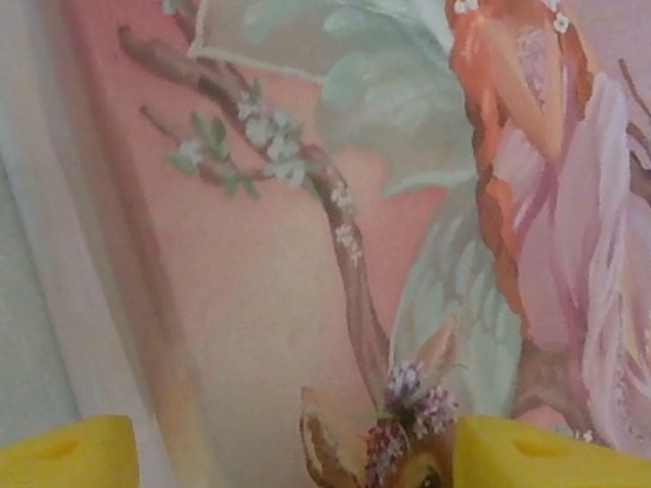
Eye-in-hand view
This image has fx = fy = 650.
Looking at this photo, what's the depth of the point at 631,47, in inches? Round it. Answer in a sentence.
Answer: The point at 631,47 appears at a camera distance of 5 in.
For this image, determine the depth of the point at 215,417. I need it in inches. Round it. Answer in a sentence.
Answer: The depth of the point at 215,417 is 3 in.
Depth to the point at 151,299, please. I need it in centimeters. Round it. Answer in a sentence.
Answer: The point at 151,299 is at a depth of 7 cm.
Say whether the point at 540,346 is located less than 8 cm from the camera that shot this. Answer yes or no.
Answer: No.
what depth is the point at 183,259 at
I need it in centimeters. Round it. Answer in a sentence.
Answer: Looking through the camera, the point at 183,259 is about 7 cm away.
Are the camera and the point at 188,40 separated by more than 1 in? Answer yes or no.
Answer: Yes.
